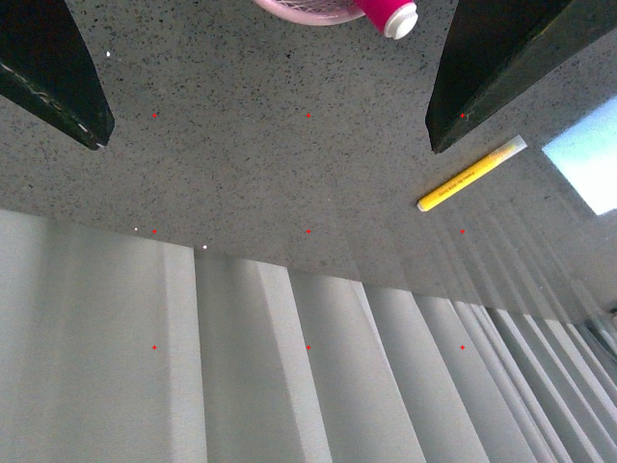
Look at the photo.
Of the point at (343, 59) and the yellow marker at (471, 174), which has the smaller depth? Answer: The point at (343, 59).
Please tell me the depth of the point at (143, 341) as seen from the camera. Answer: Approx. 36.2 cm.
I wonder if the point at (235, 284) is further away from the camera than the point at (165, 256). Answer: Yes.
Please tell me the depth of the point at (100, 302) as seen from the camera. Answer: Approx. 38.6 cm.
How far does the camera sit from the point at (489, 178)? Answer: Approx. 48.4 cm.
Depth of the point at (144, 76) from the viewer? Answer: Approx. 27.2 cm.
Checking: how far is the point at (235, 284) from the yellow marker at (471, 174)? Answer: Approx. 32.5 cm.
